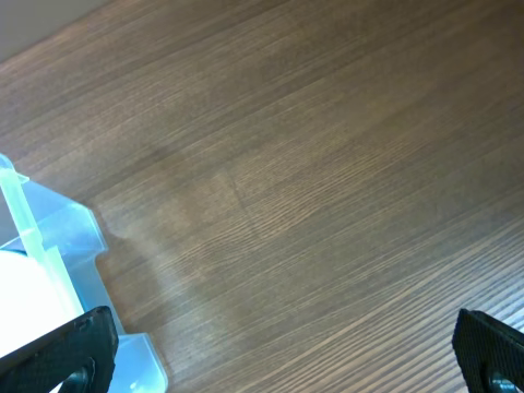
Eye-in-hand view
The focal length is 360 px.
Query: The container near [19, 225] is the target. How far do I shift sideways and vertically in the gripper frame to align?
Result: Left 21.5 centimeters, then down 6.4 centimeters
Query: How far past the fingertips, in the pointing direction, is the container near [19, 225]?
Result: 16.5 centimeters
